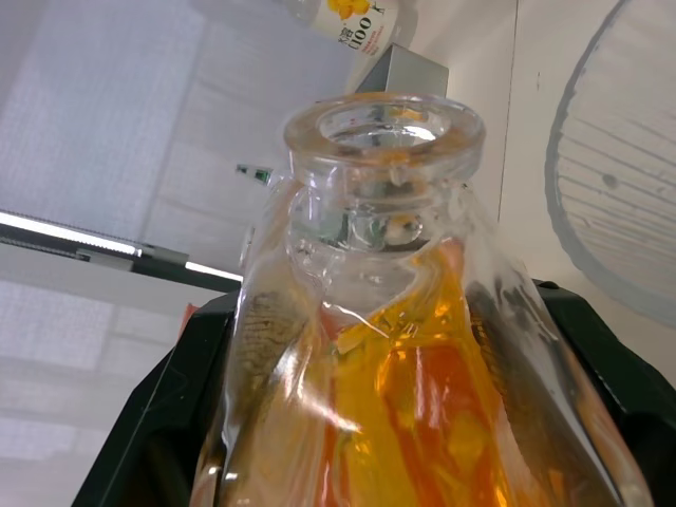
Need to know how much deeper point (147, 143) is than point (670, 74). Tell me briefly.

My estimate is 50.9 cm.

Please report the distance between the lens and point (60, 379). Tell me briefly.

About 50.7 cm from the camera.

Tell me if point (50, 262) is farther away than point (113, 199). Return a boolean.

false

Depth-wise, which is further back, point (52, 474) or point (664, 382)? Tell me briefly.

Probably point (52, 474).

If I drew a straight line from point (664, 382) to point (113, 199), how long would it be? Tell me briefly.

~70.3 cm

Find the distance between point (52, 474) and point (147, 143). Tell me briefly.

Looks like 47.2 cm.

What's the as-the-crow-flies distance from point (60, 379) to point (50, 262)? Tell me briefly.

It comes to 14.7 cm.

